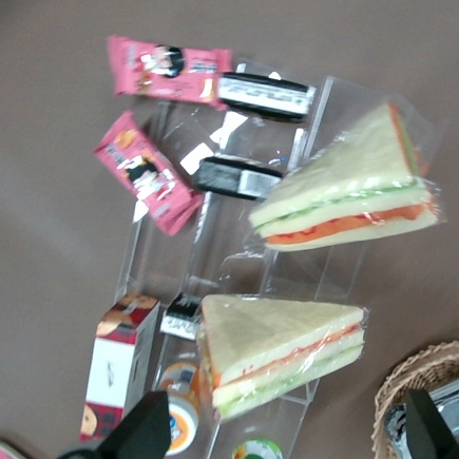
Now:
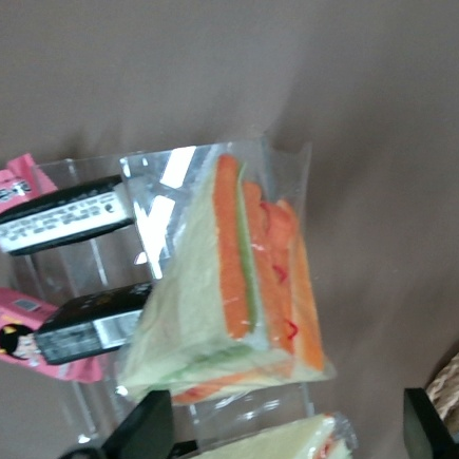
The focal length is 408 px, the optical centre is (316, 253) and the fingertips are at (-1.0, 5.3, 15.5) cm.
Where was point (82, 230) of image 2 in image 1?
[274, 107]
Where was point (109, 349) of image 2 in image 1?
[239, 194]
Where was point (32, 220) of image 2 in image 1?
[248, 85]
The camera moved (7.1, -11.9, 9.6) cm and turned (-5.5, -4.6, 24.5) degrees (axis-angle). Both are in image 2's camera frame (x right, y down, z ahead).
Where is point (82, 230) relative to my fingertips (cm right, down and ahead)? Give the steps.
In image 1: (274, 107)
Lens distortion: small
With the camera's turn undone = (274, 107) rotated by (5.5, 4.6, -24.5) degrees = (238, 89)
Disparity in x = 238 - 82 = 156 px
Pixels from centre = 238 - 316 = -78 px
Depth = (focal length * move right - pixels from centre * move ahead) / disparity = (408 * 7.1 - (-78) * 9.6) / 156 = (2896.8 - (-748.8)) / 156 = 3645.6 / 156 = 23.4 cm
Right of the camera: about -13.6 cm
Down from the camera: about -1.3 cm
From the fingertips = (right, down, depth) - fingertips = (-13.6, -1.3, 23.4) - (-1.0, 5.3, 15.5) = (-12.6, -6.6, 7.9) cm
Between the fingers? no
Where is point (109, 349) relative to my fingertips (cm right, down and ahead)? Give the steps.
In image 1: (239, 194)
Lens distortion: small
With the camera's turn undone = (239, 194) rotated by (5.5, 4.6, -24.5) degrees = (245, 186)
Disparity in y = 186 - 349 = -163 px
Pixels from centre = 186 - 253 = -67 px
Depth = (focal length * move down - pixels from centre * move ahead) / disparity = (408 * (-11.9) - (-67) * 9.6) / (-163) = (-4855.2 - (-643.2)) / (-163) = -4212 / (-163) = 25.8 cm
Right of the camera: about -13.2 cm
Down from the camera: about 6.2 cm
From the fingertips = (right, down, depth) - fingertips = (-13.2, 6.2, 25.8) - (-1.0, 5.3, 15.5) = (-12.2, 0.9, 10.3) cm
Between the fingers? no
